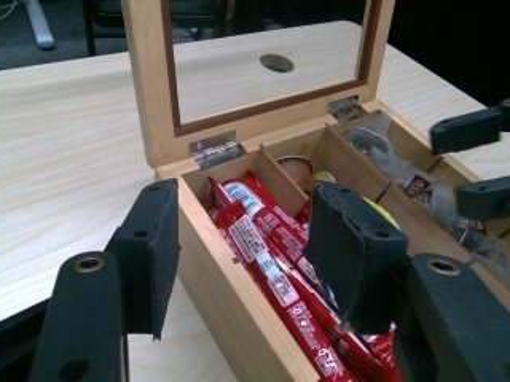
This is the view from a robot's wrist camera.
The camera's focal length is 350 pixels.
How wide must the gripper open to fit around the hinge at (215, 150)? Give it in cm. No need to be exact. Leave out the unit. 2
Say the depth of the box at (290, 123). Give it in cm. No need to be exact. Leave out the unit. 27
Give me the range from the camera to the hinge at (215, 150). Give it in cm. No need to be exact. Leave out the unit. 24
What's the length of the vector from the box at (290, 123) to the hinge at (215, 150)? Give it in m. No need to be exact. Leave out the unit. 0.07
